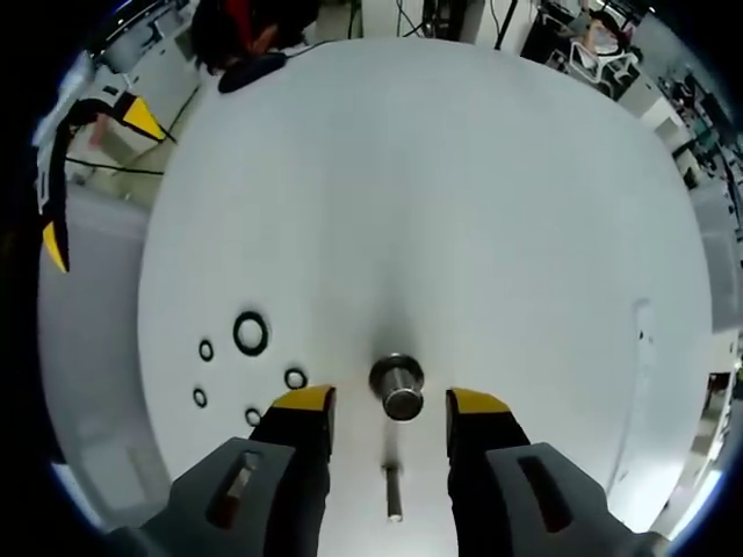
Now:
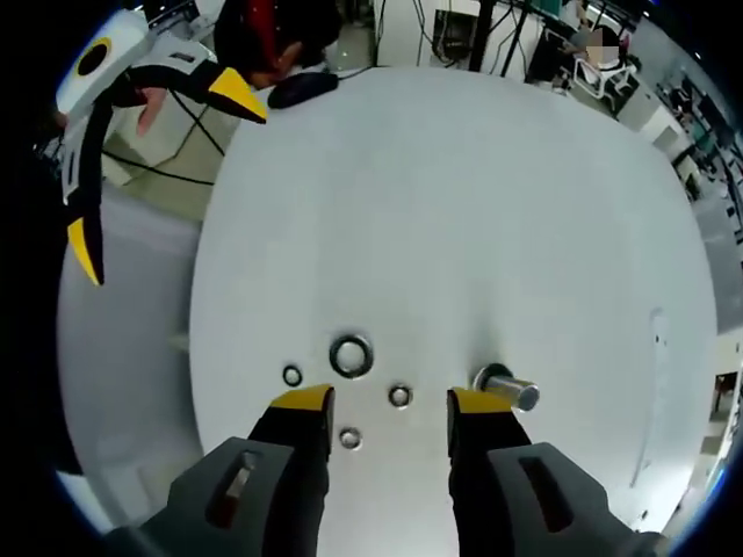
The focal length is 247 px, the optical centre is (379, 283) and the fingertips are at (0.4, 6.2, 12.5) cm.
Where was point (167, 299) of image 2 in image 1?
[123, 284]
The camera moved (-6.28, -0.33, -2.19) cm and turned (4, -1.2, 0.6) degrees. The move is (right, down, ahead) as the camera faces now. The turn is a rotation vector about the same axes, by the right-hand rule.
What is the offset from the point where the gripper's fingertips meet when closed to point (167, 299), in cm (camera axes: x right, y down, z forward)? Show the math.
Match in image 1: (123, 284)
Lens distortion: too large to triangulate
Depth ~ 19.4 cm
Right of the camera ~ -23.0 cm
Down from the camera ~ 1.7 cm
Offset = (right, down, depth) - fingertips = (-23.0, 1.7, 19.4) - (0.4, 6.2, 12.5) = (-23.4, -4.5, 6.9) cm
Between the fingers? no
